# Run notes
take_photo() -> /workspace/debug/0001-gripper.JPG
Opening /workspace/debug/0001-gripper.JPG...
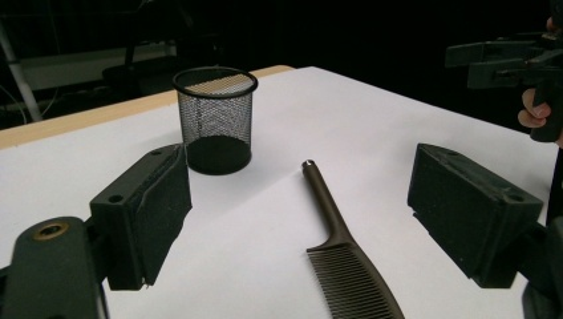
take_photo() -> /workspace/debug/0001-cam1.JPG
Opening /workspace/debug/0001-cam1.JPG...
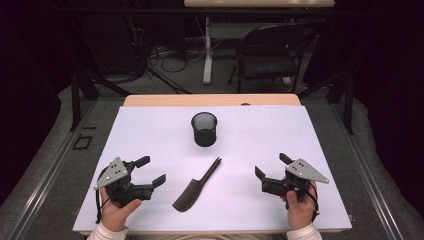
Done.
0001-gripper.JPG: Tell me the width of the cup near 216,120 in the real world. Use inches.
2.9
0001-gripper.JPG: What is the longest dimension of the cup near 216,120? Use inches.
5.0
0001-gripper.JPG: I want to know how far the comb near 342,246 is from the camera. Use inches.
9.8
